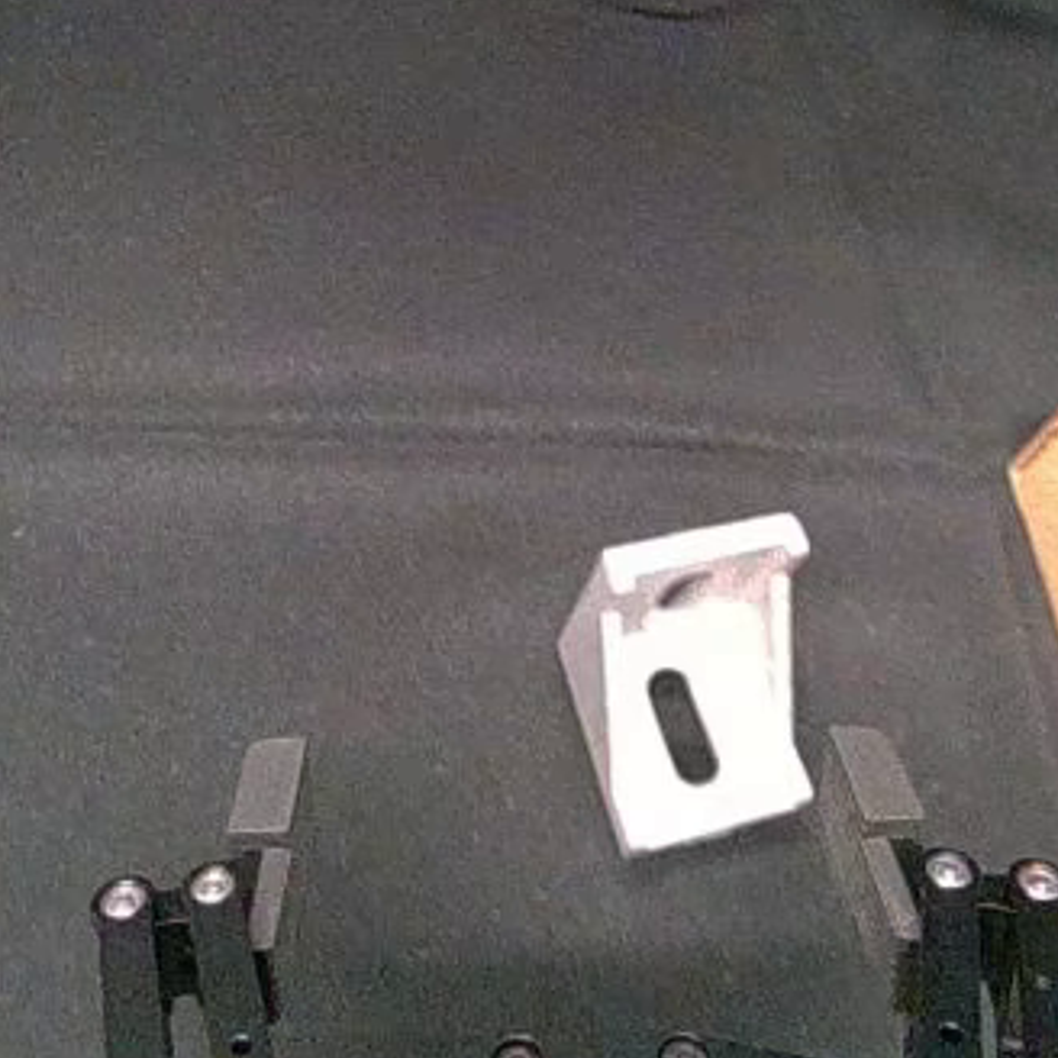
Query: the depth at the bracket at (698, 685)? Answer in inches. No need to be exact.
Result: Estimated at 9in.
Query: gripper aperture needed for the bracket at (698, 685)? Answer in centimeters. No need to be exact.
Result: That'd be about 4cm.
